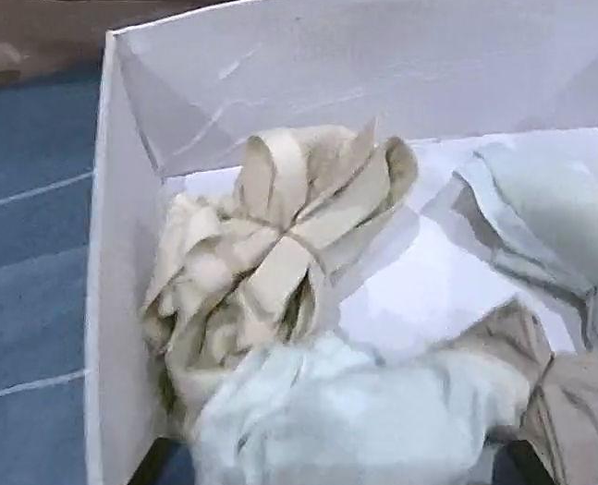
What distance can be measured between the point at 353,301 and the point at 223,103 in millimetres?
122

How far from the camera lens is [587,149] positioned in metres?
0.327

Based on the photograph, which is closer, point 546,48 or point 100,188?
point 100,188

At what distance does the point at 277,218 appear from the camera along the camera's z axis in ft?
0.763

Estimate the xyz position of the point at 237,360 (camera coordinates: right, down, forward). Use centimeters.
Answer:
(-2.4, 4.4, 21.0)

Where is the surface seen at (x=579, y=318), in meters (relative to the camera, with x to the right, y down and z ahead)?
(0.145, 0.038, 0.267)

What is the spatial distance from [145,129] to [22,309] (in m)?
0.121

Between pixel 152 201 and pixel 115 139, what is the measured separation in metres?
0.071

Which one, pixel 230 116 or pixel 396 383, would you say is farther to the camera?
pixel 230 116

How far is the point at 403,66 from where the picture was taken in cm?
28.6

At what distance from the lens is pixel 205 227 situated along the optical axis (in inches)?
7.72

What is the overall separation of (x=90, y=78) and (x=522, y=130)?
0.301 meters

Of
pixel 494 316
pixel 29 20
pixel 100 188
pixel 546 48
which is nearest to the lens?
pixel 100 188

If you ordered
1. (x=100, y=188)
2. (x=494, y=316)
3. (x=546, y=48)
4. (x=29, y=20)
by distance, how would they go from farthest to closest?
(x=29, y=20) → (x=546, y=48) → (x=494, y=316) → (x=100, y=188)

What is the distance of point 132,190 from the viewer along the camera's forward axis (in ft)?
0.808

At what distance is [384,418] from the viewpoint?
0.188 m

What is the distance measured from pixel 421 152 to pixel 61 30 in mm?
259

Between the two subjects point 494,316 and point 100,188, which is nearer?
point 100,188

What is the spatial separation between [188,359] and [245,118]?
0.141 meters

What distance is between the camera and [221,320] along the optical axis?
0.731 ft

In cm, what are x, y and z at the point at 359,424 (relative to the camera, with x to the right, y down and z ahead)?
(2.0, 6.2, 18.6)

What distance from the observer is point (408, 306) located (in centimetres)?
27.8

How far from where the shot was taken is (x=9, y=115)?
0.379 meters
